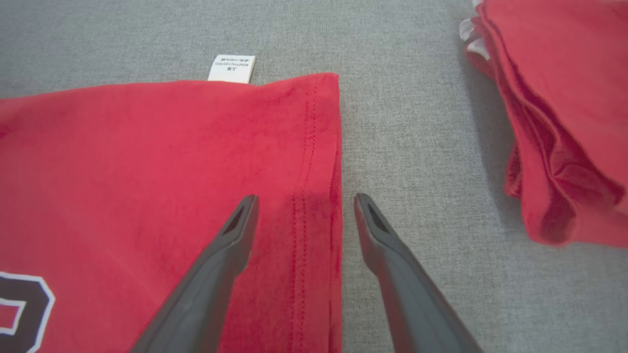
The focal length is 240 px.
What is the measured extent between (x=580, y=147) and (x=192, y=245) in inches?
7.15

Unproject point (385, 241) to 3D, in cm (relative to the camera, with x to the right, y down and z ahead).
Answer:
(2.4, 1.6, 8.1)

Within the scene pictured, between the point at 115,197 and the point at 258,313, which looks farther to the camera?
the point at 115,197

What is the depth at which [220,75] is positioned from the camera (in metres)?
0.153

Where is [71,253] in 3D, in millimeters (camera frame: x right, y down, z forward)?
(-135, 33, 128)

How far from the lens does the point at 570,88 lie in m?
0.108

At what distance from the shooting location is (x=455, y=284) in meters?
0.119

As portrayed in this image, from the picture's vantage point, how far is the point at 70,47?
0.172 m

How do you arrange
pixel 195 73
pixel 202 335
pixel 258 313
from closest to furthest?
pixel 202 335 < pixel 258 313 < pixel 195 73

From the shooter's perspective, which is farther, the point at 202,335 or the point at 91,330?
the point at 91,330

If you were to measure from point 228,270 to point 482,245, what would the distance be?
12.4 centimetres

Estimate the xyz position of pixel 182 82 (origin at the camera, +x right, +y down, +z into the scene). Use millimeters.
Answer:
(-83, -71, 149)

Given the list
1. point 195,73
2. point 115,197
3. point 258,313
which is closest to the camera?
point 258,313

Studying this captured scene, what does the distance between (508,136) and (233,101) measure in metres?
0.167

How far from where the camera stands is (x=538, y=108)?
0.346 feet

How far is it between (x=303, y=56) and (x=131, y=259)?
160mm

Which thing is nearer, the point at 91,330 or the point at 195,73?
the point at 91,330

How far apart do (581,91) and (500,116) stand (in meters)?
0.040

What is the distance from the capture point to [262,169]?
0.452 ft

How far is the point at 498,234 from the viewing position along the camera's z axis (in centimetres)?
12.5

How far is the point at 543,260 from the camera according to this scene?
0.122 metres

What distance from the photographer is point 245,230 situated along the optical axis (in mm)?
90

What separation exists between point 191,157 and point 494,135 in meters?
0.181
